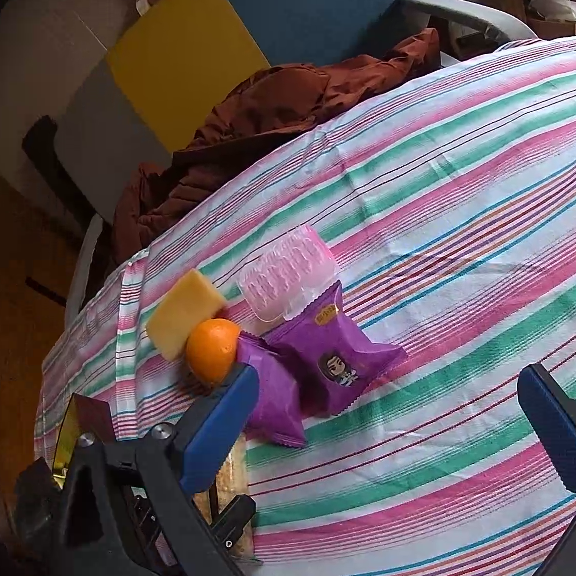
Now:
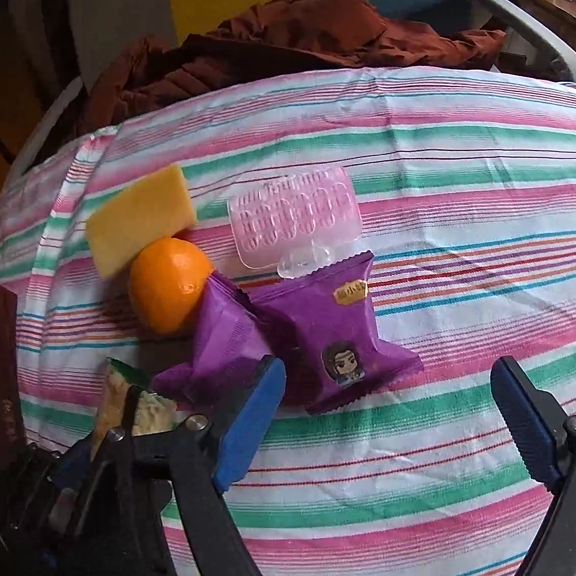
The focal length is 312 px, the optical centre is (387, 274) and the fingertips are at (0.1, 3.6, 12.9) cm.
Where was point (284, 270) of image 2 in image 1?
[287, 315]
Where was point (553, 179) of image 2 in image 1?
[496, 149]
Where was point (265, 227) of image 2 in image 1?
[267, 289]
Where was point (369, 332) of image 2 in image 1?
[347, 338]
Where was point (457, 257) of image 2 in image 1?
[420, 257]
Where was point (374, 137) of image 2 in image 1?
[335, 185]
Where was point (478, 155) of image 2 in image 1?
[422, 161]
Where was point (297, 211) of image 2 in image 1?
[284, 270]
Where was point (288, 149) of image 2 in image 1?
[276, 222]
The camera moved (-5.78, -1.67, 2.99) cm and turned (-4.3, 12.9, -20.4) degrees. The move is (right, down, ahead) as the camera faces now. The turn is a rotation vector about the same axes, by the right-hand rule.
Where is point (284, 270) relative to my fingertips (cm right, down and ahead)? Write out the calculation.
Match in image 1: (287, 315)
Lens distortion: small
Without the rotation = (287, 315) rotated by (4.3, -12.9, 20.4) degrees = (199, 240)
Parallax in x = 199 - 284 = -85 px
Pixels from centre = 199 - 387 = -188 px
Depth = (focal length * move right - pixels from centre * move ahead) / parallax = (312 * (-5.78) - (-188) * 2.99) / (-85) = (-1803.36 - (-562.12)) / (-85) = -1241.24 / (-85) = 14.6 cm
Right of the camera ~ -5.0 cm
Down from the camera ~ -0.2 cm
Offset = (right, down, depth) - fingertips = (-5.0, -0.2, 14.6) - (0.1, 3.6, 12.9) = (-5.1, -3.8, 1.7) cm
Between the fingers? no
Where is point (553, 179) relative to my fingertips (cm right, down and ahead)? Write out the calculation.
Match in image 1: (496, 149)
Lens distortion: too large to triangulate
Depth by eye ~ 20.6 cm
Right of the camera ~ 12.6 cm
Down from the camera ~ -7.3 cm
Offset = (right, down, depth) - fingertips = (12.6, -7.3, 20.6) - (0.1, 3.6, 12.9) = (12.5, -10.9, 7.7) cm
Between the fingers? no
